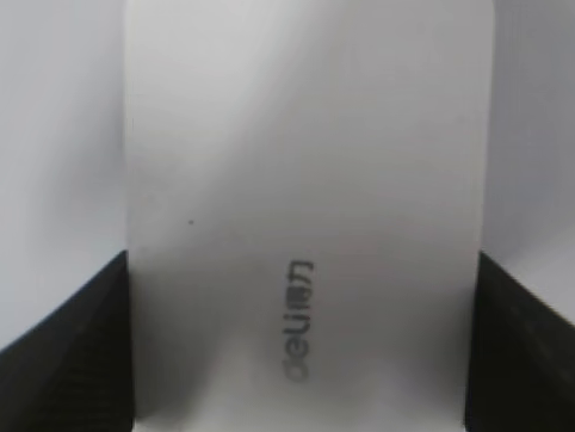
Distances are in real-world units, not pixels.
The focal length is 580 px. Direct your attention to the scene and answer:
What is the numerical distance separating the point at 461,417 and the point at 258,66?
7.4 centimetres

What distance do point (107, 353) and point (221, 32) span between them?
0.054 meters

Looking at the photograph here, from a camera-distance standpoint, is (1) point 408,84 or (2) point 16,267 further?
(2) point 16,267

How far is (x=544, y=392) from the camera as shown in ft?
0.259

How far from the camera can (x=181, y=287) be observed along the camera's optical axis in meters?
0.106

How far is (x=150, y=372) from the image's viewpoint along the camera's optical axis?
0.361 feet

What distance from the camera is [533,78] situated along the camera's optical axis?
131mm

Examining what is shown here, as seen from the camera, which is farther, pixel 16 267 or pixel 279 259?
pixel 16 267

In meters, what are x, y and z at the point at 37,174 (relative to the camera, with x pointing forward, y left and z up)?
(0.144, 0.061, 0.010)

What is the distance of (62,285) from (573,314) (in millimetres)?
128

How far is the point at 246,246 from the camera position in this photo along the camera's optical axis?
0.104 meters

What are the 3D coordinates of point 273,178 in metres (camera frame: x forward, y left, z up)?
(0.101, 0.002, 0.006)

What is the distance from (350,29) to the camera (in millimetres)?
94

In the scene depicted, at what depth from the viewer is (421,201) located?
10.1 cm

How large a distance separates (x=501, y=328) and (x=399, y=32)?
50 millimetres

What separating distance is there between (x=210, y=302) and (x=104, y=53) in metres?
0.066

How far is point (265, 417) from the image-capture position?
11.1 cm

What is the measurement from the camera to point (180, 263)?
4.13 inches

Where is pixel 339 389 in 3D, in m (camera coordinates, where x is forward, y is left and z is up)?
(0.110, -0.009, -0.031)

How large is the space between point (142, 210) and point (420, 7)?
58 mm
